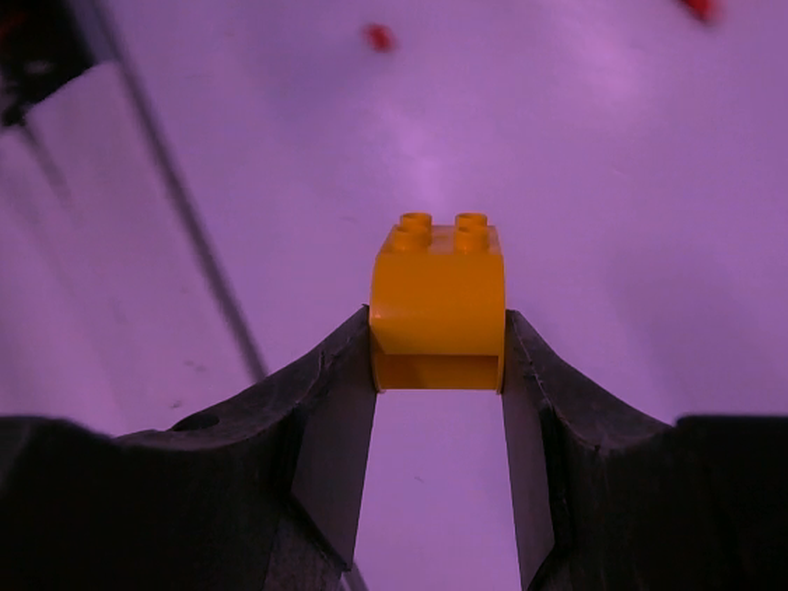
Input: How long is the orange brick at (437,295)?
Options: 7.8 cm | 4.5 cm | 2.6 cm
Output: 4.5 cm
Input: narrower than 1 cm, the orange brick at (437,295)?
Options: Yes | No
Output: No
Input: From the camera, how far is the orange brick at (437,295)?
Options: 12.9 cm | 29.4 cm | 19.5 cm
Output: 12.9 cm
